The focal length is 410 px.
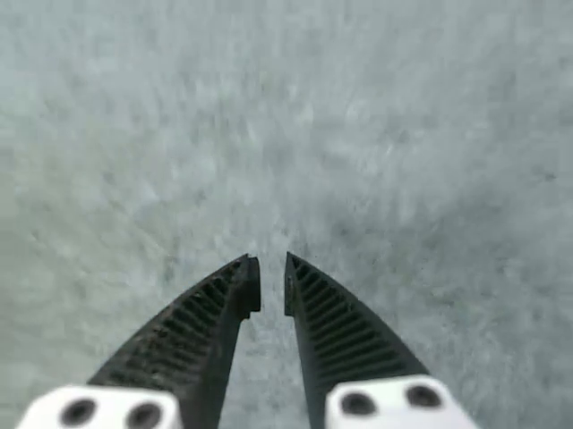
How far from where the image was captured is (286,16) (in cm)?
20.0

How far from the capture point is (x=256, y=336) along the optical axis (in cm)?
16.9

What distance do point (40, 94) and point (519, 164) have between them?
224 mm

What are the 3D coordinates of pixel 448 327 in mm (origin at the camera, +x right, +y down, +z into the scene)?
(69, 49, 169)

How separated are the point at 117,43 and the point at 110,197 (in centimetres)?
7.7

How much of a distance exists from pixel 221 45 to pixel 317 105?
55 mm

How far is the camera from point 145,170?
0.184 metres

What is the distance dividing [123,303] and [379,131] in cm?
13.6

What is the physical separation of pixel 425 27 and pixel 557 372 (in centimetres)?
16.4

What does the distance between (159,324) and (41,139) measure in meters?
0.135

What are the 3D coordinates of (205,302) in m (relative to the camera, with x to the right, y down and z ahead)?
(-0.020, 0.025, 0.107)

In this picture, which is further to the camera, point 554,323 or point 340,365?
point 554,323

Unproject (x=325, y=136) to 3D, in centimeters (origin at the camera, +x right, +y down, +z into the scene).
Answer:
(2.0, -3.3, 18.7)

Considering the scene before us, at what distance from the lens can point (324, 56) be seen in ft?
0.639

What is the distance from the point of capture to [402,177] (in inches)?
7.17

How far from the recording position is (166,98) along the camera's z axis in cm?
19.1

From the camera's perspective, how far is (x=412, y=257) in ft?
0.574

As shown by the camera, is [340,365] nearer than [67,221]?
Yes

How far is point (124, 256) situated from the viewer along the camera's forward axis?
0.176 m

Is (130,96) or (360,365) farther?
(130,96)

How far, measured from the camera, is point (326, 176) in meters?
0.183
